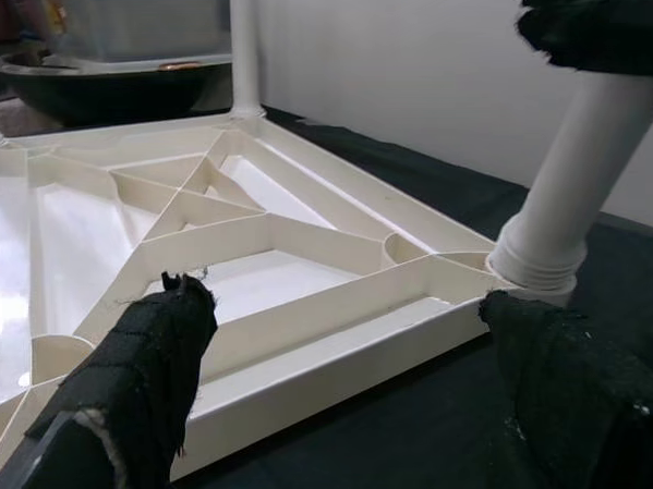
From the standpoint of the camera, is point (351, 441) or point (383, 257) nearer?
point (351, 441)

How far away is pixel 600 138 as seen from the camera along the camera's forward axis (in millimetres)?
217

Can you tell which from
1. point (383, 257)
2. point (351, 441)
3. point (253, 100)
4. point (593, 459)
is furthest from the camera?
point (253, 100)

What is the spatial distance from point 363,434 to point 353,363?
0.115 feet

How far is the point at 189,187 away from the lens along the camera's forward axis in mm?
379

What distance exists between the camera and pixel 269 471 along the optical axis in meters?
0.192

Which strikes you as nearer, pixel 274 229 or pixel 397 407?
pixel 397 407

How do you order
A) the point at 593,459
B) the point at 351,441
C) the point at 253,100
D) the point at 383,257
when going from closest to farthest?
the point at 593,459, the point at 351,441, the point at 383,257, the point at 253,100

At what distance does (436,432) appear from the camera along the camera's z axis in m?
0.214

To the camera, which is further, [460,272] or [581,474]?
[460,272]

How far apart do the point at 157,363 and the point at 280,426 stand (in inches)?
5.82

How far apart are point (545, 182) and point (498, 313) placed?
175 millimetres

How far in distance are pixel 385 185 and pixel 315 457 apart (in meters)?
0.246

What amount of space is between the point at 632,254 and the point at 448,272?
209 millimetres

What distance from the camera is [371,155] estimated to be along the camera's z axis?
59.0 cm

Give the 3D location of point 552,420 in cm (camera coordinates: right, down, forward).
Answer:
(3.9, 3.0, 7.7)

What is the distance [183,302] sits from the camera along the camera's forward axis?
0.090 m

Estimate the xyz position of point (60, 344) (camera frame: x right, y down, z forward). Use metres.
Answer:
(-0.118, 0.044, 0.194)

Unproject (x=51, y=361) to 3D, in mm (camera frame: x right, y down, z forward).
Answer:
(-122, 52, 195)

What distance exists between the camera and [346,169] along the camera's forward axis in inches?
17.17

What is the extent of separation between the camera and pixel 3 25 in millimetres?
799

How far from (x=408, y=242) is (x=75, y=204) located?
0.282 m

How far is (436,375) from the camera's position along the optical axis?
245mm
